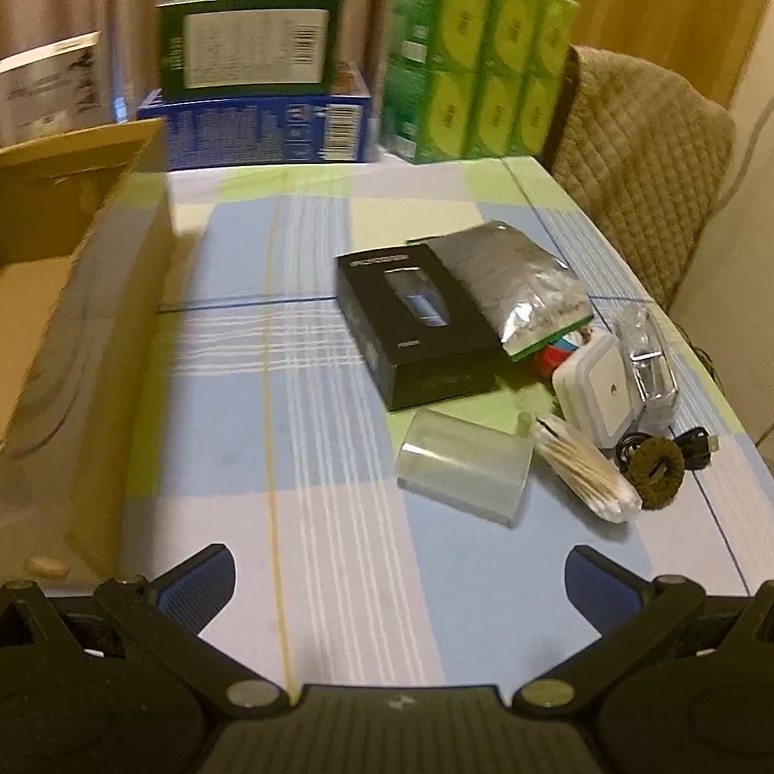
**Question:** Someone wants to drag the light plastic cup @ <472, 467> to the cardboard box @ <22, 279>. Do they drag it right or left in the picture?
**Answer:** left

**Question:** Could you check if the black product box @ <427, 345> is to the left or right of the cardboard box @ <22, 279> in this image?
**Answer:** right

**Question:** width of the light plastic cup @ <472, 467> more than 3 cm? Write 1 for yes and 0 for no.
**Answer:** 1

**Question:** To bring the black product box @ <427, 345> over to the light plastic cup @ <472, 467>, does the robot need to move it down or up in the image?
**Answer:** down

**Question:** Going by the picture alone, is the cardboard box @ <22, 279> up or down from the light plastic cup @ <472, 467>? One word.
**Answer:** up

